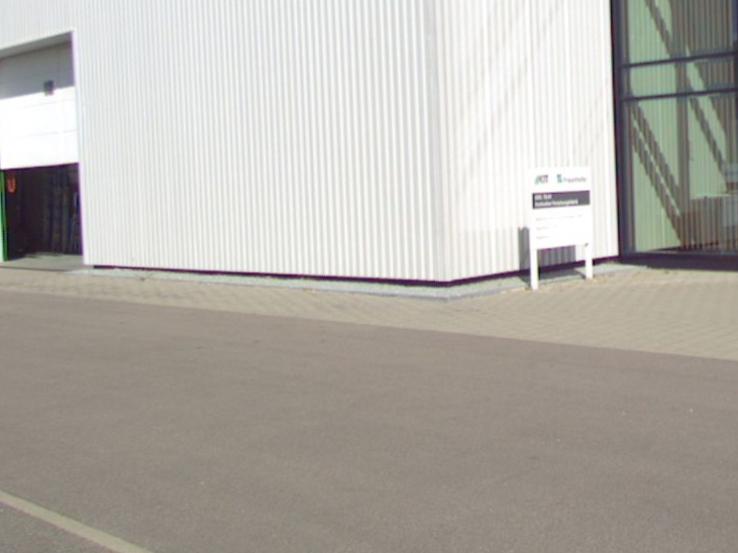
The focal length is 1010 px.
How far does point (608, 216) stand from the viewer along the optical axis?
49.2 feet

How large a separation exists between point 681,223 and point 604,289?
4.29m

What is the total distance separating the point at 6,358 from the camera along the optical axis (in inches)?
408

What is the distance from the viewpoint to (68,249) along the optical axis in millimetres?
26319

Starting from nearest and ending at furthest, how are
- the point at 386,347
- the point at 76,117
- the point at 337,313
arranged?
the point at 386,347 → the point at 337,313 → the point at 76,117

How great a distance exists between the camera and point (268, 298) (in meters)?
13.9

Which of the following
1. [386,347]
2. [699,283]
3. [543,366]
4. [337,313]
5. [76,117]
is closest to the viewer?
[543,366]

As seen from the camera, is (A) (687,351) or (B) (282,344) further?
(B) (282,344)

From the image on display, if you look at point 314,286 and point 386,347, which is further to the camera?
point 314,286

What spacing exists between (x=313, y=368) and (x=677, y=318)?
372 cm

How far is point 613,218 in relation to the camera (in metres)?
15.0

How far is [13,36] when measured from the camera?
21.0 m

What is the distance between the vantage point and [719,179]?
15.6m

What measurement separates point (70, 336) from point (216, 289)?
3.91 meters

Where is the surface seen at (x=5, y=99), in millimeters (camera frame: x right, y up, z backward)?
(-7790, 3796, -23104)

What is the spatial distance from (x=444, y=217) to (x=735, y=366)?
5.71 m

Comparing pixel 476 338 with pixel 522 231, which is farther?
pixel 522 231

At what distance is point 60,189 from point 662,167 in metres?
16.4

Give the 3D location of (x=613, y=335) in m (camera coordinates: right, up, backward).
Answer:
(2.27, -0.53, -9.15)

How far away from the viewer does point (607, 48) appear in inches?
583

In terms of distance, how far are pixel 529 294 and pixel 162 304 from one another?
199 inches

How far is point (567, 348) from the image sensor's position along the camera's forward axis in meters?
8.50

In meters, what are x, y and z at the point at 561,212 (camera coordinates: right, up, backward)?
(2.52, 0.80, -12.83)
